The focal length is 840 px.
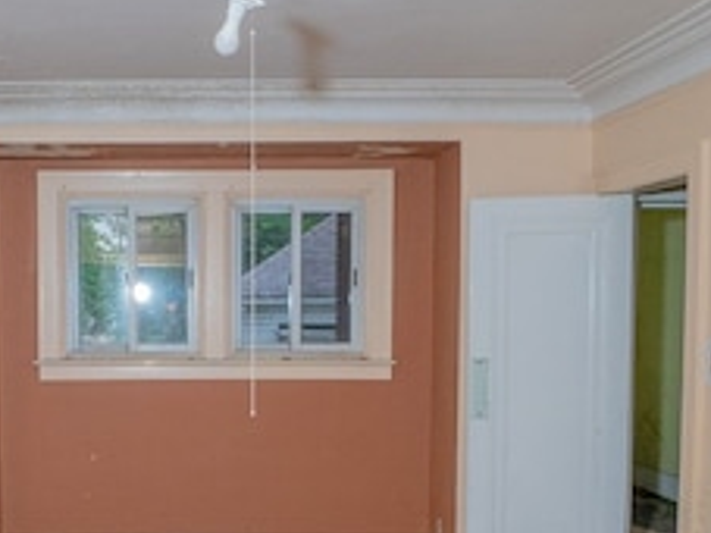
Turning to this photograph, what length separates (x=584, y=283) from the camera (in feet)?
13.5

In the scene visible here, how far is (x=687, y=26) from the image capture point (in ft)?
10.8

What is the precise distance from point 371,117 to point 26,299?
204cm

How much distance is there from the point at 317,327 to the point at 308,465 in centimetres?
76

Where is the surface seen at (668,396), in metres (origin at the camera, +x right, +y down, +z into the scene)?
(2.22, 0.99, 6.57)

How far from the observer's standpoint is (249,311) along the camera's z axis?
463 centimetres

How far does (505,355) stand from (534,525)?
81 cm

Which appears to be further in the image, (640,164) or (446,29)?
(640,164)

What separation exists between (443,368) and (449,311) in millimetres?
327

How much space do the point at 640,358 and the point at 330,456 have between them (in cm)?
301

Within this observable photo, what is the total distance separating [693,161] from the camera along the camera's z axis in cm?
349

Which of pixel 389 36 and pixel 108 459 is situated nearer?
pixel 389 36

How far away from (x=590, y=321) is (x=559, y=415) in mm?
455

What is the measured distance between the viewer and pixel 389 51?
3.46 m

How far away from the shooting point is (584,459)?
4.07 m

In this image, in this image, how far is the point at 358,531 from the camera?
15.0ft

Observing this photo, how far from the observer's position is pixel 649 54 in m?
3.59

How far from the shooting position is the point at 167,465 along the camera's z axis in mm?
4433

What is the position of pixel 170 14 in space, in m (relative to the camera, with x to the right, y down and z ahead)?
(-0.65, -0.86, 2.92)

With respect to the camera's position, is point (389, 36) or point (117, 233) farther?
point (117, 233)

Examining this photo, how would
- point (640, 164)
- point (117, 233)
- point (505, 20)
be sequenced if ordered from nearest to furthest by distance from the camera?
point (505, 20)
point (640, 164)
point (117, 233)

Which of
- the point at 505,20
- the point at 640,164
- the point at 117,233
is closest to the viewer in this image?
the point at 505,20

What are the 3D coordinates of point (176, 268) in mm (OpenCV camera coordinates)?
(-1014, 18, 4599)
